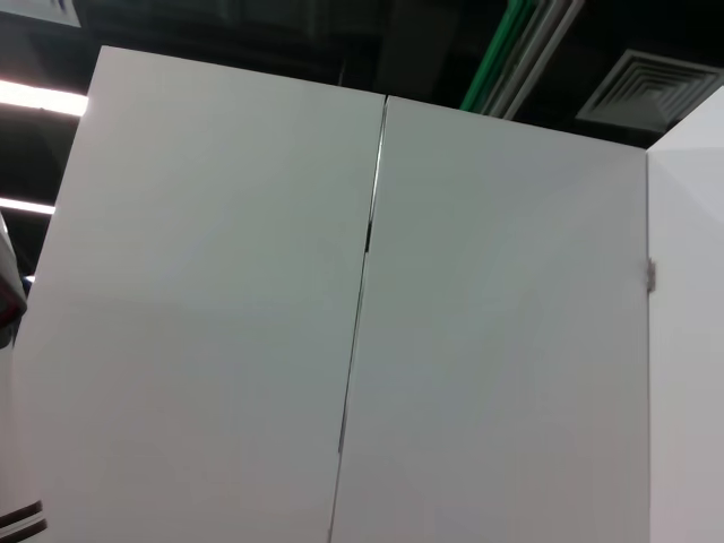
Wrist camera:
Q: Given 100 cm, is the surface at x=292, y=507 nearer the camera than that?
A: yes
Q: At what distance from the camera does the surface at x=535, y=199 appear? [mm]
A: Looks like 962 mm.
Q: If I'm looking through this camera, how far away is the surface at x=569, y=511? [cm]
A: Approximately 84.3 cm.
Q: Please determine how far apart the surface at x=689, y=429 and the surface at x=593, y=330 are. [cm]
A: Approximately 16.6 cm.
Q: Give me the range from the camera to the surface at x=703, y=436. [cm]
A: Close to 80.3 cm.
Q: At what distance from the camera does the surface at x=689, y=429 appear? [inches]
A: 32.6 in, roughly.
